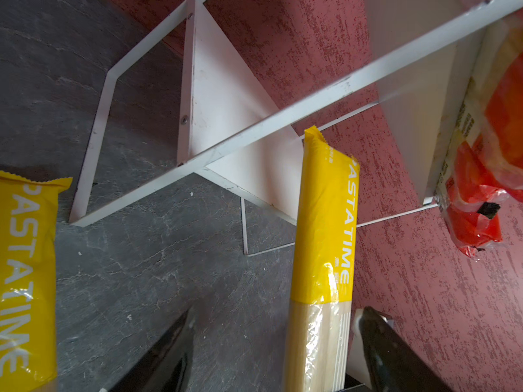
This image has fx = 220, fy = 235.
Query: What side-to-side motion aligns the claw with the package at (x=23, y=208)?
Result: Left by 19.5 cm.
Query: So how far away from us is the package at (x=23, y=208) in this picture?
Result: About 16.7 cm.
